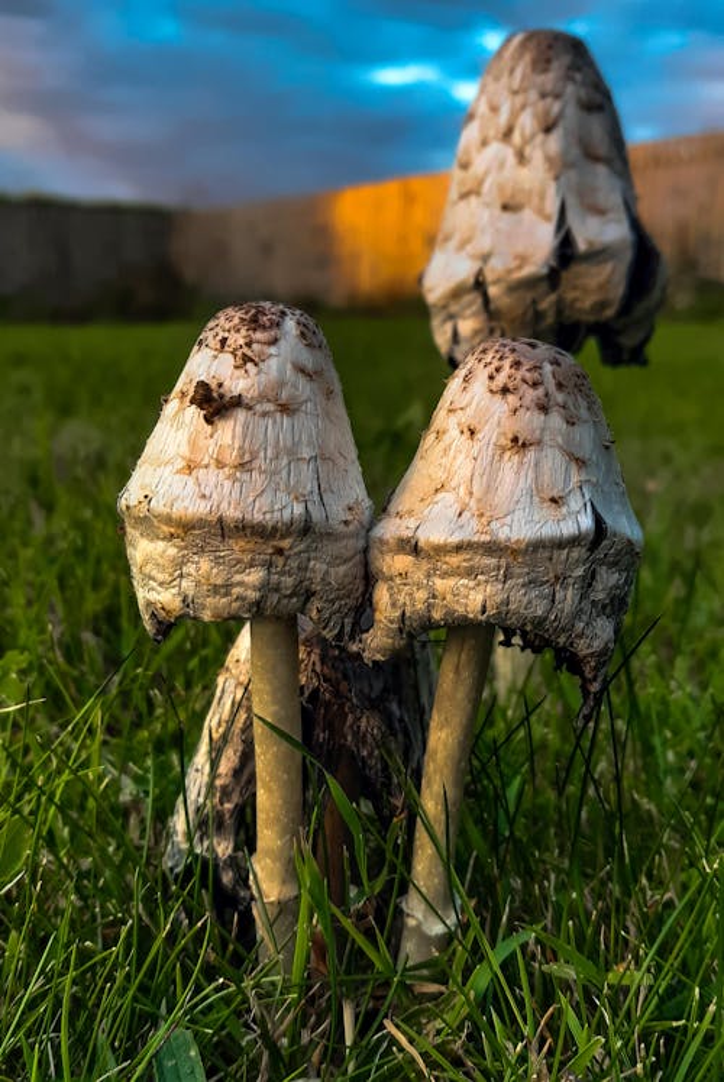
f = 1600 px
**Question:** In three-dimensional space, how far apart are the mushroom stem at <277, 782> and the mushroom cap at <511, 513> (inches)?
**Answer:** I get 3.3in.

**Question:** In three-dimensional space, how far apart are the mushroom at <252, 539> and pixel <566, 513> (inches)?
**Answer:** I get 2.4in.

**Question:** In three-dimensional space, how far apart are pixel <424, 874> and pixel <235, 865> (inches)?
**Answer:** I get 2.1in.

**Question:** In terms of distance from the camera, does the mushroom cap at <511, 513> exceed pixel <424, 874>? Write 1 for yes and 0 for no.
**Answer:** 0

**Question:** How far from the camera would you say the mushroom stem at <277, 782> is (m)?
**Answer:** I'd say 0.349m.

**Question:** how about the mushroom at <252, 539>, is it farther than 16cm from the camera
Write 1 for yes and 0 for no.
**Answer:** 1

